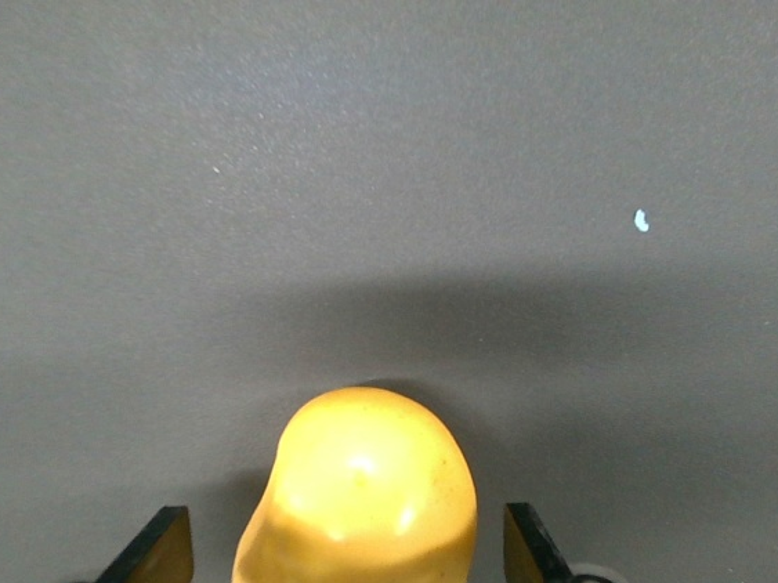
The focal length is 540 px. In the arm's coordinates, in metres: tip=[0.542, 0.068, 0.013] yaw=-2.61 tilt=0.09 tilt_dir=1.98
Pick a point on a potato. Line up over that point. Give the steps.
Potato: at (358, 531)
Where the gripper would land: (349, 539)
Error right in the image ≈ 0.005 m
Error up in the image ≈ 0.020 m
Image right, in the arm's axes = (cos(yaw), sin(yaw)) = (cos(-2.61), sin(-2.61)) = (-0.862, -0.507)
Image up, in the arm's axes = (-sin(yaw), cos(yaw)) = (0.507, -0.862)
Move = error right × image right + error up × image up = 0.005 × (-0.862, -0.507) + 0.020 × (0.507, -0.862) = (0.006, -0.020) m
Goal = tip + move = (0.542, 0.068) + (0.006, -0.020) = (0.548, 0.048) m
Distance to move = √(0.006² + (-0.020)²) = 0.021 m
Lined up before the move (within 0.02 m)? 0.021 ≥ 0.02, so no
